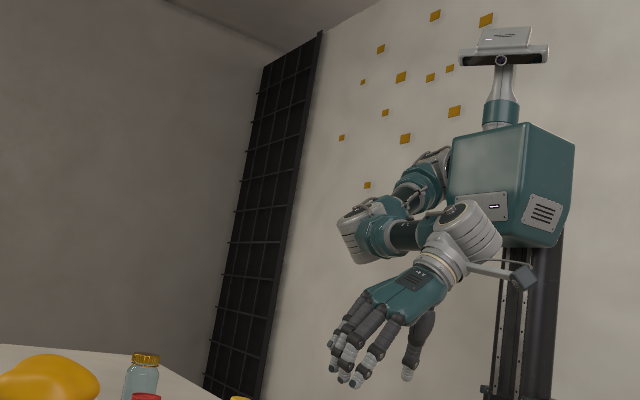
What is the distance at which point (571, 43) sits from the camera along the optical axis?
1.656m

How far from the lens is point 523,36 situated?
116.1 centimetres

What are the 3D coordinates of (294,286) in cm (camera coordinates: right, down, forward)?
(-12.0, 40.7, 263.6)

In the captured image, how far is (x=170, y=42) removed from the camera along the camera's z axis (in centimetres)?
324.3

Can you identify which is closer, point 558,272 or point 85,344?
point 558,272

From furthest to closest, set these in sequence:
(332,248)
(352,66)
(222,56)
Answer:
(222,56) > (352,66) > (332,248)

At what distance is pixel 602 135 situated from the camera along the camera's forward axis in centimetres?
150.3

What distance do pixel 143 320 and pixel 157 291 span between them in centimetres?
17.0

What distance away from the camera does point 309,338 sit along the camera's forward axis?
243.1 cm

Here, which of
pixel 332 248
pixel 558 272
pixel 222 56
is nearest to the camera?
pixel 558 272

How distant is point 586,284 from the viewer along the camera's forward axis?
1442 millimetres

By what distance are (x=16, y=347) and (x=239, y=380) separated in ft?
4.705

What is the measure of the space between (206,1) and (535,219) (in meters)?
2.613

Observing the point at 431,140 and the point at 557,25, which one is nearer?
the point at 557,25

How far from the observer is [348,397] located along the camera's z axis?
212.2cm

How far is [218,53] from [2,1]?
1147mm

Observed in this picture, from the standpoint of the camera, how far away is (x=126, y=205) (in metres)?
3.045

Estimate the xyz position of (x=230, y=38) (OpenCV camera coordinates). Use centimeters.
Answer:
(-55.1, -99.5, 345.4)

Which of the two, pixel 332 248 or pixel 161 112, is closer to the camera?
pixel 332 248

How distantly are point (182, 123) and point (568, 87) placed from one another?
7.295ft

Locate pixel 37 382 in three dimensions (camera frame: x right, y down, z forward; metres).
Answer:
(-0.454, 0.294, 0.902)

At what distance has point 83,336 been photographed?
9.455ft

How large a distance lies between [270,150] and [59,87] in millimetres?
1145
